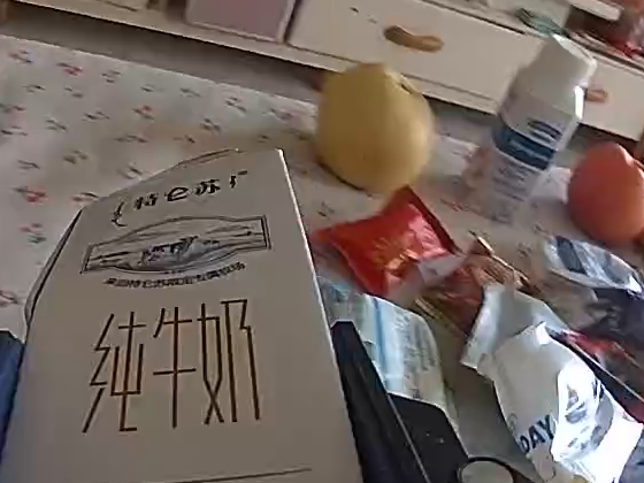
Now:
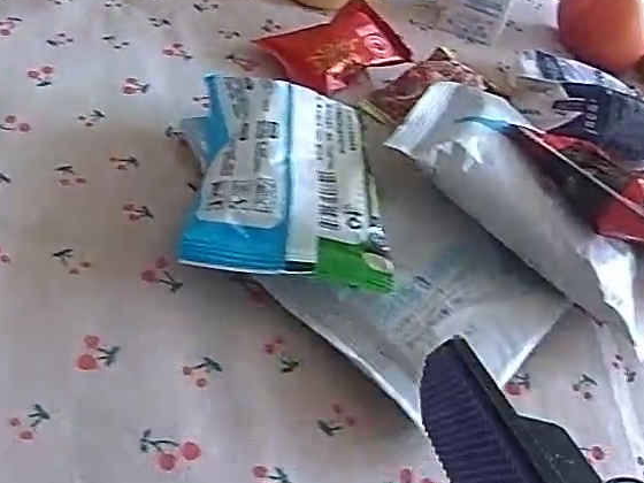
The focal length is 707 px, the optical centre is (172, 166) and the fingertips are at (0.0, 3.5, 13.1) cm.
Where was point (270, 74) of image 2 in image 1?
[336, 269]
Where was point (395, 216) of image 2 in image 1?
[467, 428]
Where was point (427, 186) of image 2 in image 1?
[491, 399]
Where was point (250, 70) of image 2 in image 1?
[317, 264]
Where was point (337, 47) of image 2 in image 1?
[393, 243]
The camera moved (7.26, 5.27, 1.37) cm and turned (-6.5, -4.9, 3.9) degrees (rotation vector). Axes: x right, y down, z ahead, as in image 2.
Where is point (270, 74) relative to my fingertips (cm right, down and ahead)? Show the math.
Same point in image 1: (336, 269)
Lens distortion: small
Corrected for the turn = (336, 269) rotated by (6.5, 4.9, -3.9) degrees = (403, 176)
Disparity in x = 403 - 270 = 133 px
Pixels from centre = 403 - 172 = 231 px
Depth = (focal length · move right - pixels from centre · move ahead) / disparity = (707 · 7.26 - 231 · 1.37) / 133 = (5132.82 - 316.47) / 133 = 4816.35 / 133 = 36.2 cm
Right of the camera = (x - centre x) · depth / focal length = (270 - 172) · 36.2 / 707 = 5.0 cm
Down from the camera = (y - centre y) · depth / focal length = (74 - 166) · 36.2 / 707 = -4.7 cm
Offset = (right, down, depth) - fingertips = (5.0, -4.7, 36.2) - (0.0, 3.5, 13.1) = (5.0, -8.2, 23.1) cm
Between the fingers? no
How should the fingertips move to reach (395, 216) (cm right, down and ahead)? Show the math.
Same point in image 1: (467, 428)
Lens distortion: too large to triangulate
Depth by eye ≈ 27.4 cm
Right of the camera ≈ 9.0 cm
Down from the camera ≈ 2.0 cm
Offset = (right, down, depth) - fingertips = (9.0, 2.0, 27.4) - (0.0, 3.5, 13.1) = (9.0, -1.5, 14.3) cm
Between the fingers? no
